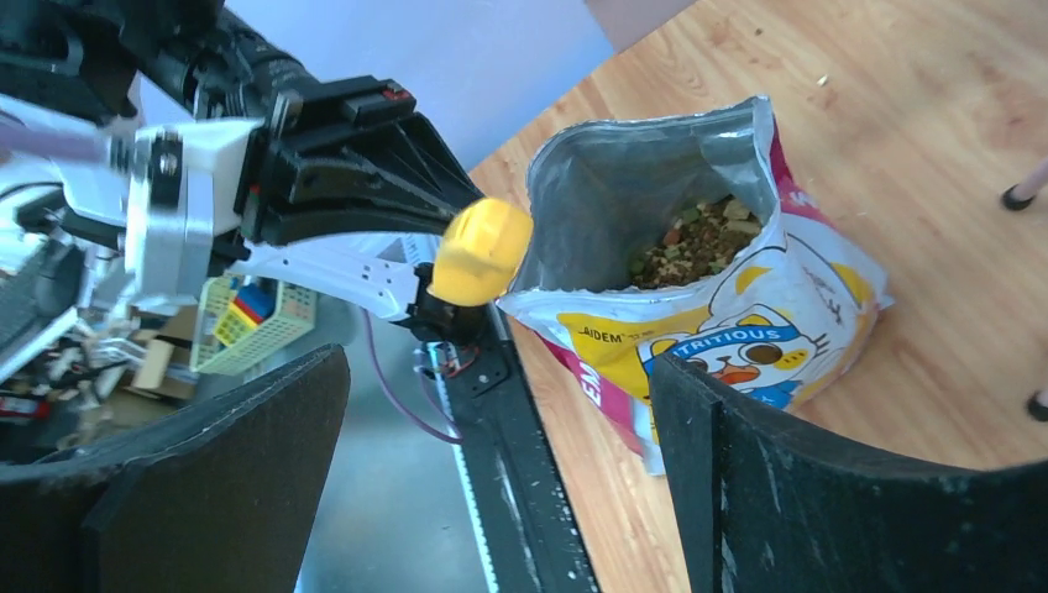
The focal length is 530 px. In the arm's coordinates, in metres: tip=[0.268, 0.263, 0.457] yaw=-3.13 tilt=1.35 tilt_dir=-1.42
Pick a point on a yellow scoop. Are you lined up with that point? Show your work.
Yellow scoop: at (486, 241)
Where the gripper would land, going straight down: (769, 482)
Offset right in the picture ~ -0.017 m
Offset up in the picture ~ 0.051 m
Picture right, in the arm's axes = (cos(yaw), sin(yaw)) = (cos(-3.13), sin(-3.13)) = (-1.000, -0.012)
Picture up, in the arm's axes = (-sin(yaw), cos(yaw)) = (0.012, -1.000)
Move = offset right * picture right + offset up * picture up = -0.017 * (-1.000, -0.012) + 0.051 * (0.012, -1.000) = (0.018, -0.051) m
Target = tip + move = (0.268, 0.263) + (0.018, -0.051) = (0.286, 0.212) m
Length of the move = sqrt(0.018**2 + (-0.051)**2) = 0.054 m
Lined up (within 0.02 m)? 0.054 >= 0.02, so no
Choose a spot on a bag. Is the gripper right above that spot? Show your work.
Bag: at (795, 299)
Where the gripper would land, going straight down: (769, 482)
Offset right in the picture ~ 0.067 m
Offset up in the picture ~ 0.076 m
Picture right, in the arm's axes = (cos(yaw), sin(yaw)) = (cos(-3.13), sin(-3.13)) = (-1.000, -0.012)
Picture up, in the arm's axes = (-sin(yaw), cos(yaw)) = (0.012, -1.000)
Move = offset right * picture right + offset up * picture up = 0.067 * (-1.000, -0.012) + 0.076 * (0.012, -1.000) = (-0.066, -0.077) m
Target = tip + move = (0.268, 0.263) + (-0.066, -0.077) = (0.202, 0.186) m
Length of the move = sqrt((-0.066)**2 + (-0.077)**2) = 0.101 m
Lined up (within 0.02 m)? 0.101 >= 0.02, so no
